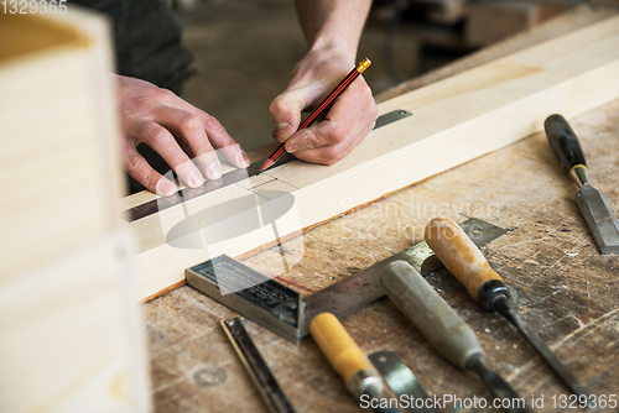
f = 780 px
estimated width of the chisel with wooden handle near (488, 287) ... 3 cm
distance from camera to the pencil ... 81 cm
